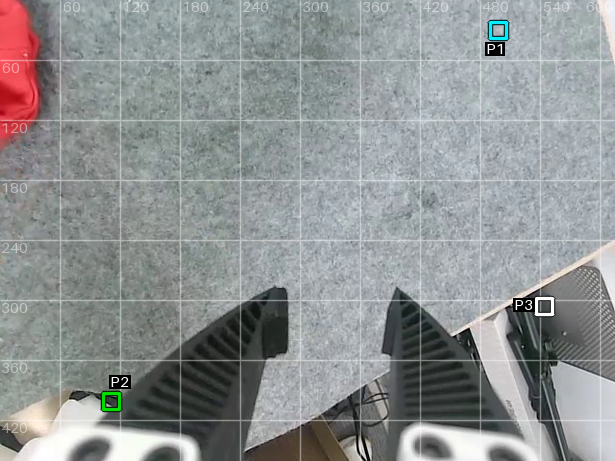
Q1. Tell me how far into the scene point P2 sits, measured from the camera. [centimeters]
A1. 25.5 cm

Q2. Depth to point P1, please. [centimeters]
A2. 31.1 cm

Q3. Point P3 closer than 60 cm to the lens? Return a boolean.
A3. false

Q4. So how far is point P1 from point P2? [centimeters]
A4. 35.4 cm

